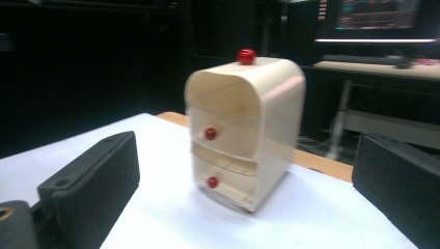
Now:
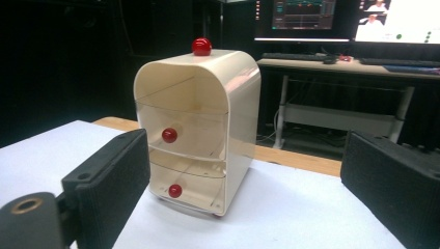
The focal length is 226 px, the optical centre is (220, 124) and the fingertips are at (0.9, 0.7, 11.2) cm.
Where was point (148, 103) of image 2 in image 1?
[196, 105]
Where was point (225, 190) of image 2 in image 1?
[257, 188]
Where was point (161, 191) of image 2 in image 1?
[202, 181]
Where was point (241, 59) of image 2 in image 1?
[283, 69]
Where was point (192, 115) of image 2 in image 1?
[231, 118]
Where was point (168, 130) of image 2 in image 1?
[210, 129]
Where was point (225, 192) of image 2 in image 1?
[257, 190]
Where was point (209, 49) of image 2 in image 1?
[252, 58]
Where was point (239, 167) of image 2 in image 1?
[274, 169]
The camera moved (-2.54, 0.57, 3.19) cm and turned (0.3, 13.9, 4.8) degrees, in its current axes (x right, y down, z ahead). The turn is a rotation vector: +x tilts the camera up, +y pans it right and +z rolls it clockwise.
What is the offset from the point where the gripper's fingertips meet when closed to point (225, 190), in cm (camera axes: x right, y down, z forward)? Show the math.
Match in image 1: (257, 188)
Lens distortion: small
Corrected for the turn = (257, 188) rotated by (-0.3, -13.9, -4.8) degrees = (207, 187)
Shift in x = 207 - 225 = -18 px
Pixels from centre = 207 - 220 = -13 px
Depth = (focal length × move right - pixels from centre × move ahead) / shift = (226 × (-2.54) - (-13) × 3.19) / (-18) = (-574.04 - (-41.47)) / (-18) = -532.57 / (-18) = 29.6 cm
Right of the camera = (x - centre x) × depth / focal length = (225 - 220) × 29.6 / 226 = 0.7 cm
Down from the camera = (y - centre y) × depth / focal length = (190 - 124) × 29.6 / 226 = 8.6 cm
Offset = (right, down, depth) - fingertips = (0.7, 8.6, 29.6) - (0.9, 0.7, 11.2) = (-0.2, 7.9, 18.4) cm
If I closed now, would that point be between the fingertips? no
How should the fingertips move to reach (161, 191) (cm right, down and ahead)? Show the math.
Match in image 1: (202, 181)
Lens distortion: small
Corrected for the turn = (202, 181) rotated by (-0.3, -13.9, -4.8) degrees = (150, 189)
Shift in x = 150 - 161 = -11 px
Pixels from centre = 150 - 220 = -70 px
Depth = (focal length × move right - pixels from centre × move ahead) / shift = (226 × (-2.54) - (-70) × 3.19) / (-11) = (-574.04 - (-223.3)) / (-11) = -350.74 / (-11) = 31.9 cm
Right of the camera = (x - centre x) × depth / focal length = (161 - 220) × 31.9 / 226 = -8.3 cm
Down from the camera = (y - centre y) × depth / focal length = (191 - 124) × 31.9 / 226 = 9.5 cm
Offset = (right, down, depth) - fingertips = (-8.3, 9.5, 31.9) - (0.9, 0.7, 11.2) = (-9.2, 8.8, 20.7) cm
If I closed now, would that point be between the fingertips? no
